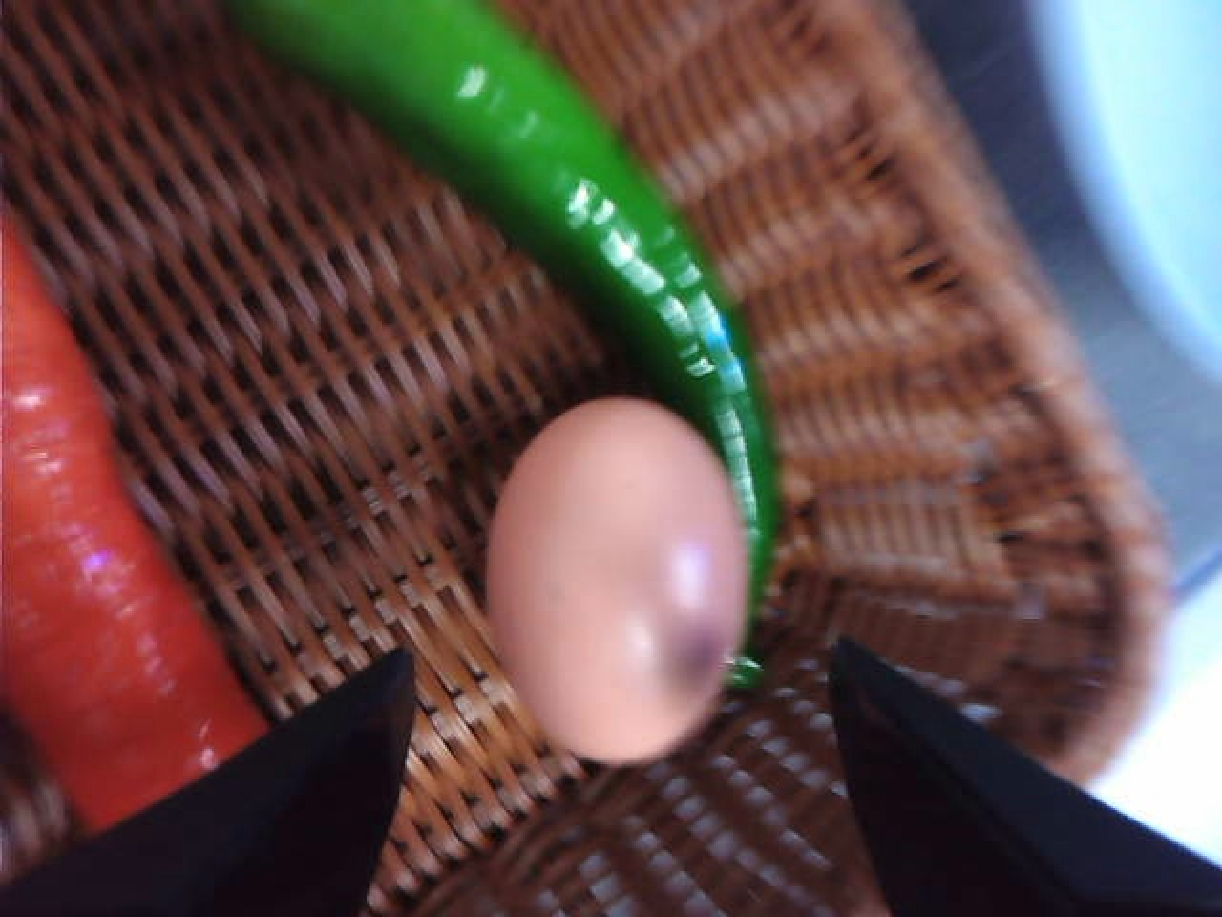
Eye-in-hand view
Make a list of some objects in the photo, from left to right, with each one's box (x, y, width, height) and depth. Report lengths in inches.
brown wicker basket: [0, 0, 1165, 915]; 6.2 in
red chili pepper: [0, 224, 265, 605]; 4.9 in
green chili pepper: [227, 0, 550, 621]; 5.4 in
brown egg: [487, 399, 260, 363]; 5.1 in

